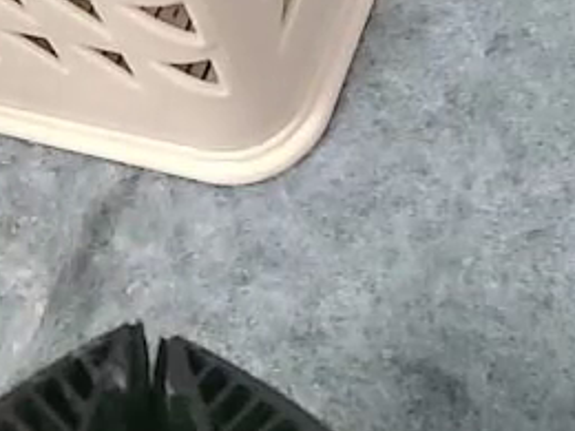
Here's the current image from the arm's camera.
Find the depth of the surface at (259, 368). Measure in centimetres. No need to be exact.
18
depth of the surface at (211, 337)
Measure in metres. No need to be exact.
0.19
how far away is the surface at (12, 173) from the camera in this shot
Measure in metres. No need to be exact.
0.21
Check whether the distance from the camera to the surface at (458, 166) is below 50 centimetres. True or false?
True.
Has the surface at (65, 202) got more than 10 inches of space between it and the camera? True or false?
False.
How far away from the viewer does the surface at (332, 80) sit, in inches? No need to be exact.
8
